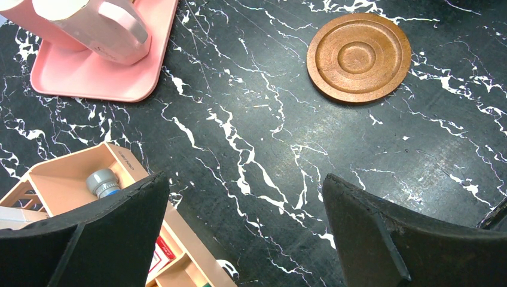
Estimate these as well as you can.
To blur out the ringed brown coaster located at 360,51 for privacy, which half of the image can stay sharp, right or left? left
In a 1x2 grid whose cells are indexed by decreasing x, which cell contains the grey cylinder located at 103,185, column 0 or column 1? column 1
